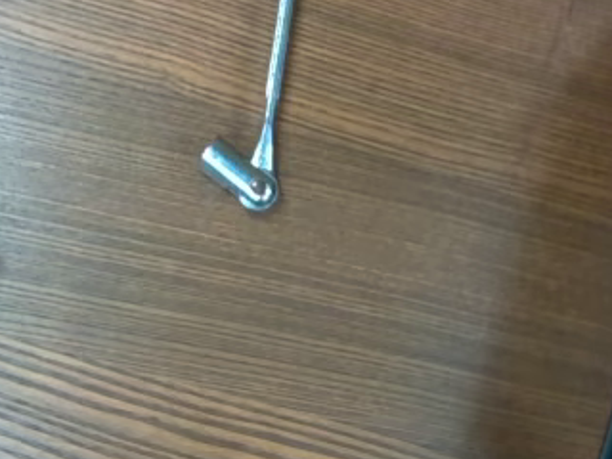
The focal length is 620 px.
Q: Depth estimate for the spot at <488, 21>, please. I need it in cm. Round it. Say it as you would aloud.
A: Thirty centimetres.
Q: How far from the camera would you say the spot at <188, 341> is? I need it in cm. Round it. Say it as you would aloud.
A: Twenty-six centimetres.
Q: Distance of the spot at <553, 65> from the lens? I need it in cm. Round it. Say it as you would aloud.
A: Thirty centimetres.
